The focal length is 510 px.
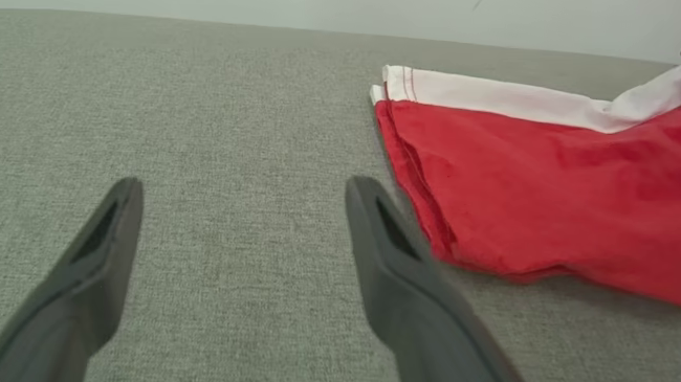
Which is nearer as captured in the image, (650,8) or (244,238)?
(244,238)

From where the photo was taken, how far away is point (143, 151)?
9.99 inches

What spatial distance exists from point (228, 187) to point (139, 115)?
0.267 ft

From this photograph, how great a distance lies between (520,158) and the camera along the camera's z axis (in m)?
0.283

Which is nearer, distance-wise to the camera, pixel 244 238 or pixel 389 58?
pixel 244 238

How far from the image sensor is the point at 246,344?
18.9 centimetres

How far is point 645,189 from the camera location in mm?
275

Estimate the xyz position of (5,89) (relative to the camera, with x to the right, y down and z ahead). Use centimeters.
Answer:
(-20.6, -6.3, 28.0)

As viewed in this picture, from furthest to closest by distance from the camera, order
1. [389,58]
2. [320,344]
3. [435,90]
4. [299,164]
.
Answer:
[389,58]
[435,90]
[299,164]
[320,344]

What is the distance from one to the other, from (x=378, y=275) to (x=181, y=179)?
17.8 centimetres

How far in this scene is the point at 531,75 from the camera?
0.428m

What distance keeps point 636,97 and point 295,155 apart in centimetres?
20.1

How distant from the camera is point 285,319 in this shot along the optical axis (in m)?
0.200

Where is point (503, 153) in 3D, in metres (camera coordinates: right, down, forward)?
(0.081, -0.020, 0.283)

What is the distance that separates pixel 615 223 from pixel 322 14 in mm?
462

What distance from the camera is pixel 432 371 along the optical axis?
7.5 centimetres

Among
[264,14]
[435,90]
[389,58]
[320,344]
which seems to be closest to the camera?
[320,344]

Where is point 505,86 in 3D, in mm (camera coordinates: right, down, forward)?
(96, -63, 327)

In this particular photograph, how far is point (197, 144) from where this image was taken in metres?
0.265

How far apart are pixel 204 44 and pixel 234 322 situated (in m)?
0.261

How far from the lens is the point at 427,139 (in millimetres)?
285

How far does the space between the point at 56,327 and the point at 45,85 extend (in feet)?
0.919
